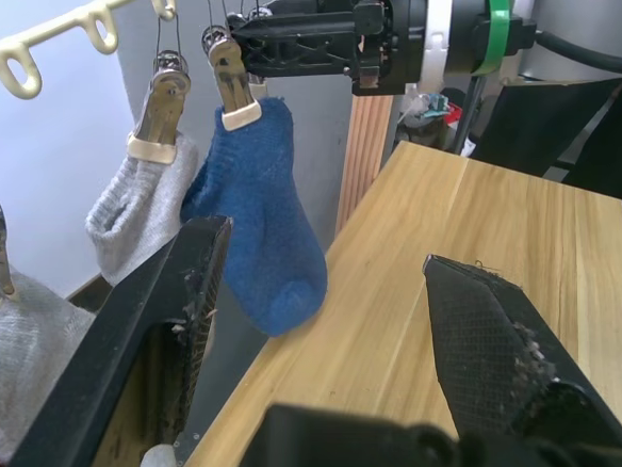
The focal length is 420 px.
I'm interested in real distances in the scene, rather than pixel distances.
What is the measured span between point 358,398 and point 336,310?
8.6cm

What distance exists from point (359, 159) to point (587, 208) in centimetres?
26.3

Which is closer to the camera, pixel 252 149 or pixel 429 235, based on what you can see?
pixel 252 149

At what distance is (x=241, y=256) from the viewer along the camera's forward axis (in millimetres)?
259

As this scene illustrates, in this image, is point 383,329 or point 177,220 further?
point 383,329

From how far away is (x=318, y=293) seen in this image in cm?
32.7

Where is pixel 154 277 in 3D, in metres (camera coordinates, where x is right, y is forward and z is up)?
(-0.027, 0.071, -0.008)

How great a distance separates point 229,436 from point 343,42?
0.274 metres

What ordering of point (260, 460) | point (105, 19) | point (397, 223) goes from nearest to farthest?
point (260, 460), point (105, 19), point (397, 223)

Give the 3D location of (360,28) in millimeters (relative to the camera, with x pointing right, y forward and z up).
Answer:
(22, 186, 92)

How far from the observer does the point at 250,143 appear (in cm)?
22.5

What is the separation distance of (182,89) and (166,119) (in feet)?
0.060

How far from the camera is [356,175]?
0.564 metres

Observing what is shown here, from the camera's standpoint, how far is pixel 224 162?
0.228 metres

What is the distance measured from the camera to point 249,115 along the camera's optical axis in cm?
21.4

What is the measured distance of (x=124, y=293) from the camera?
6.8cm

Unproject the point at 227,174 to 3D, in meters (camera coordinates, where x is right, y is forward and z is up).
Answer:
(-0.047, 0.232, 0.033)

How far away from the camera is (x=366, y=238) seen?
0.453 metres

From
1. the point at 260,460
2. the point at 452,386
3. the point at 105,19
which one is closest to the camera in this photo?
the point at 260,460

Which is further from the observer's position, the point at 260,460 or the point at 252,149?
the point at 252,149

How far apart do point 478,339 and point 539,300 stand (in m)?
0.342

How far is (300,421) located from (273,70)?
7.09 inches

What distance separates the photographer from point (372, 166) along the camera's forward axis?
54.8 cm
